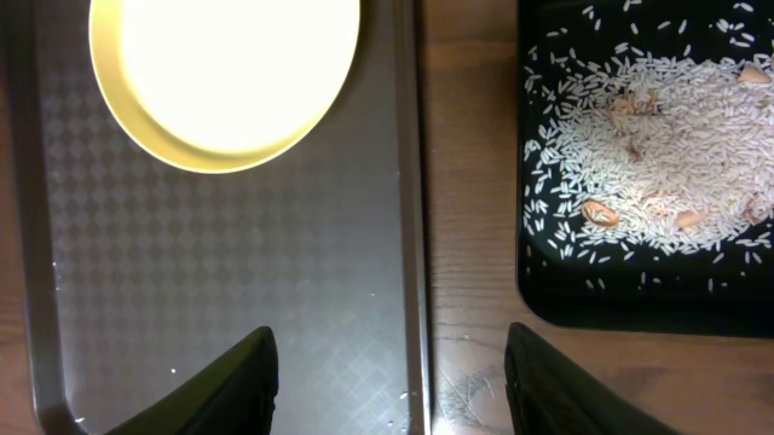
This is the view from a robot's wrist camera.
Query: Which way to the black tray near x=546, y=301 from the tool tip, left or right?
Result: right
Query: Which way to the plate near x=224, y=73 from the tool tip, left or right?
Result: left
Query: What's the remaining forward stroke to the black tray near x=546, y=301? Measure in inches. Digits only.
Result: 4.5
Query: Find the depth of the plate near x=224, y=73. Measure in inches. Digits only.
Result: 10.2
